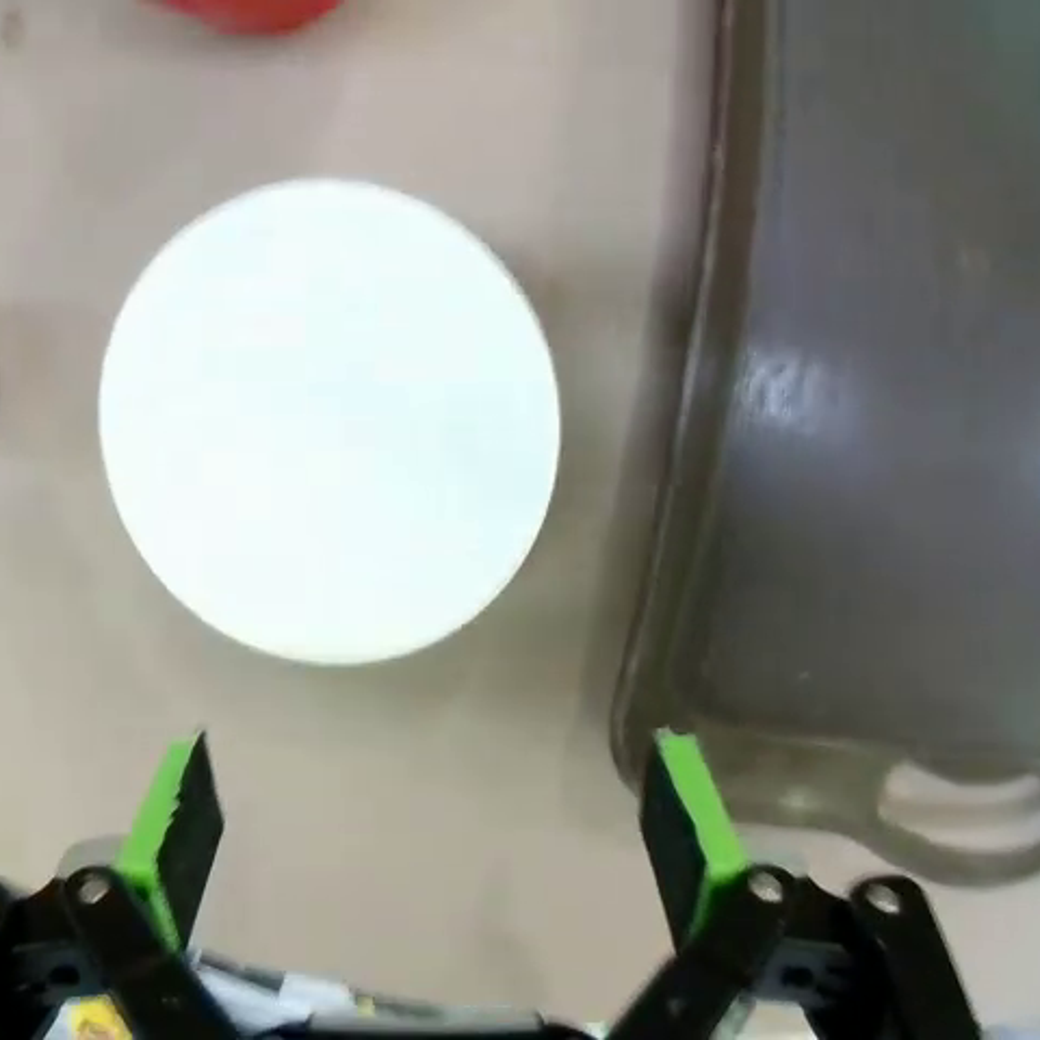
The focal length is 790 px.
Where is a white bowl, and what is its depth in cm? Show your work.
Location: (330, 421)
Edges: (329, 180), (329, 664)
Size in the image = 664 - 180 = 484 px
Actual size ~ 11.4 cm
Distance = focal length * actual size / size in the image = 790 * 11.4 / 484 = 18.6 cm
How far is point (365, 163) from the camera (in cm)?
20.7
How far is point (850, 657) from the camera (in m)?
0.22
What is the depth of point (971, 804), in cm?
21.9
